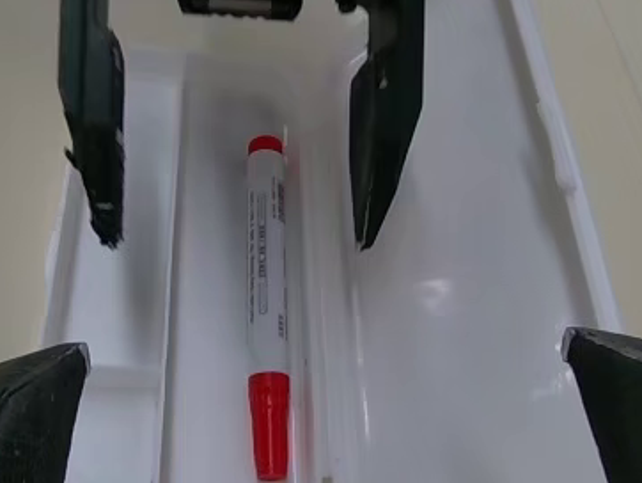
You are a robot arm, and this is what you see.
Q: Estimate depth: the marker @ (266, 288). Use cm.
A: ~24.1 cm
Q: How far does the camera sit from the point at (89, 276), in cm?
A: ~24.2 cm
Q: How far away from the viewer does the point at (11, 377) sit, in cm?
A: ~7.8 cm
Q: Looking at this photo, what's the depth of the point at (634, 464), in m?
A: ~0.086 m
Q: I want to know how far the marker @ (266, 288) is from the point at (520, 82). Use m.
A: ~0.103 m
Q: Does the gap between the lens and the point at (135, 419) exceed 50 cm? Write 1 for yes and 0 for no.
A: 0
